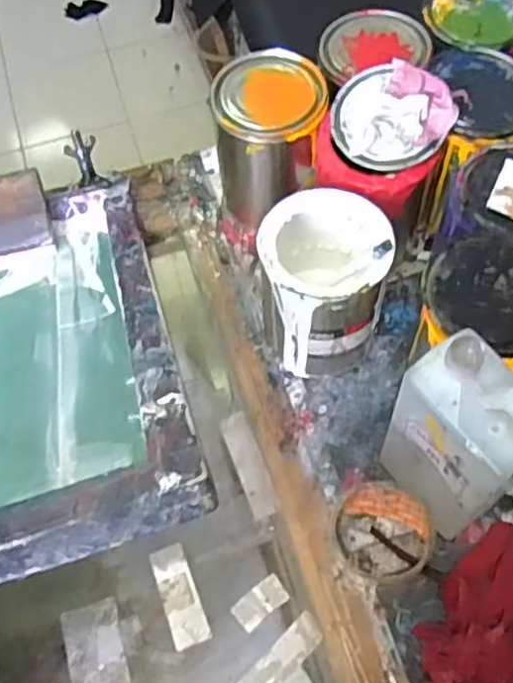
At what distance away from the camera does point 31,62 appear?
196.9 centimetres

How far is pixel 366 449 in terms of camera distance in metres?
0.622

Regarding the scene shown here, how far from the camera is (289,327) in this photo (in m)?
0.594

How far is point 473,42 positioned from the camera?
649 mm

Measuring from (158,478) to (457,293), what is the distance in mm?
275

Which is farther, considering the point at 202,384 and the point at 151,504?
the point at 202,384

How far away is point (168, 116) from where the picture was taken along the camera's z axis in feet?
5.834

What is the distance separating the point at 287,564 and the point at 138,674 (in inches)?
5.76

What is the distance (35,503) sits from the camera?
38.4 centimetres

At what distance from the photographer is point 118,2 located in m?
2.060

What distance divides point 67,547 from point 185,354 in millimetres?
320

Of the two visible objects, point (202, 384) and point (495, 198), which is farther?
point (202, 384)

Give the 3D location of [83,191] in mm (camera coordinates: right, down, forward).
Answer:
(-177, -154, 714)

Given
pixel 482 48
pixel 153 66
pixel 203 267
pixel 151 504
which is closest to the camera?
pixel 151 504

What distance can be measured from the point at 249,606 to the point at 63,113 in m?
1.623

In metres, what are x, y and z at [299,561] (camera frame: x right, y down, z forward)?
(0.037, 0.188, 0.584)

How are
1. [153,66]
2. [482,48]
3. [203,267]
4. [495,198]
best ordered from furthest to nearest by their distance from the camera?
[153,66] > [203,267] > [482,48] > [495,198]

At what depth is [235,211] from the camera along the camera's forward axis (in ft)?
2.428

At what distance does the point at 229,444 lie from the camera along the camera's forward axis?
636 mm

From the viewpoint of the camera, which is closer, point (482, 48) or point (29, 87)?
point (482, 48)

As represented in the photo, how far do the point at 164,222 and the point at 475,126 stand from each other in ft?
1.102

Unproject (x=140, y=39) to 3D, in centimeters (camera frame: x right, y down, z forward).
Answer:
(-33.0, -86.0, 197.4)

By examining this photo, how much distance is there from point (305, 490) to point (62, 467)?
24.3cm
